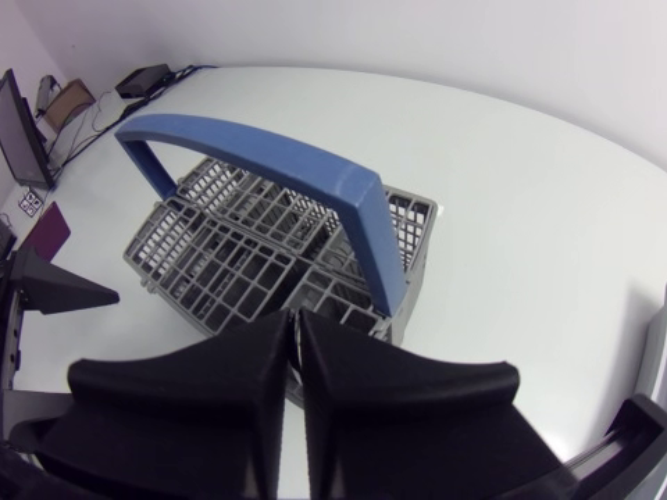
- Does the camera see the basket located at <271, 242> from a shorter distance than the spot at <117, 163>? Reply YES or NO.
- YES
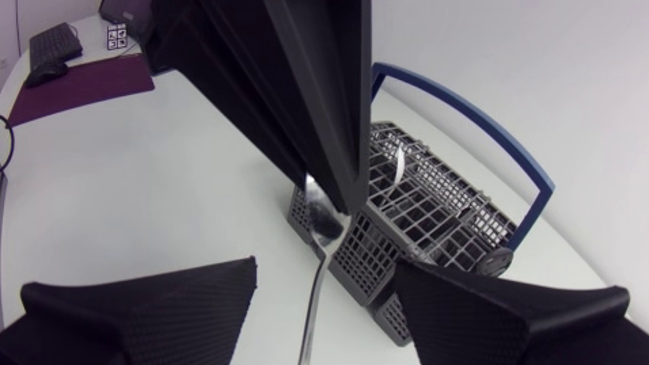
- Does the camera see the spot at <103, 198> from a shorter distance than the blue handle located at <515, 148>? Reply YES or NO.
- NO
